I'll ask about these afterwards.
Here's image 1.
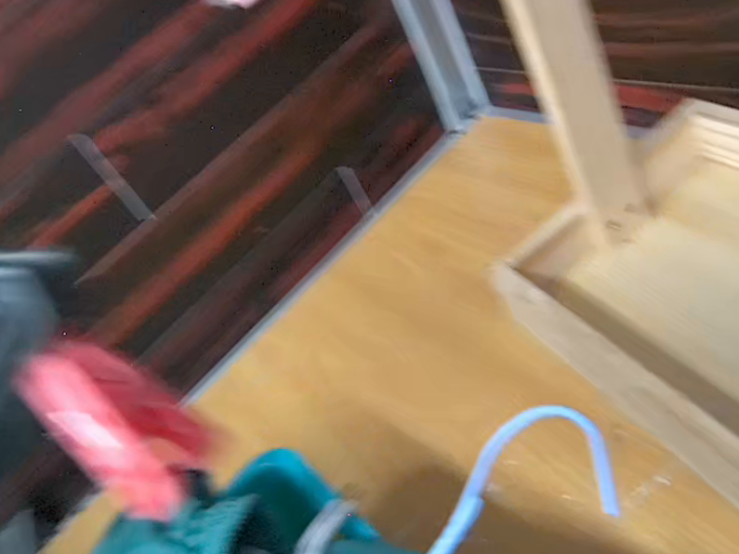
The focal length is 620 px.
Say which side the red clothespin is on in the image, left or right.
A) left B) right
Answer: A)
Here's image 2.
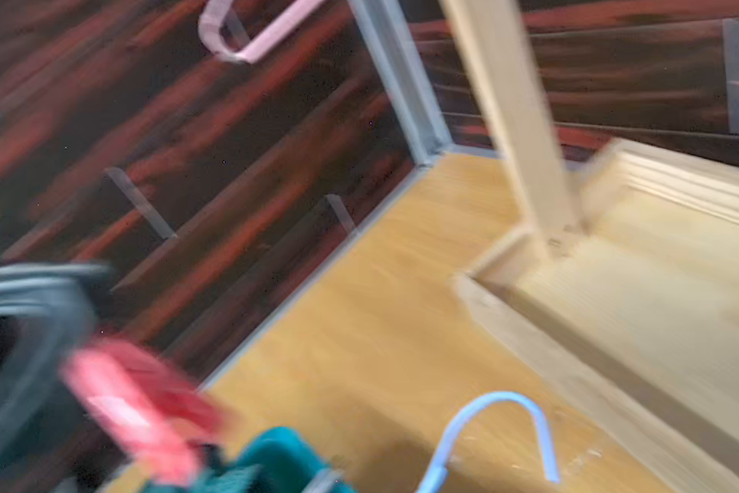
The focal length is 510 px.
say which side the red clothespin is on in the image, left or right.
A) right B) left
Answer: B)
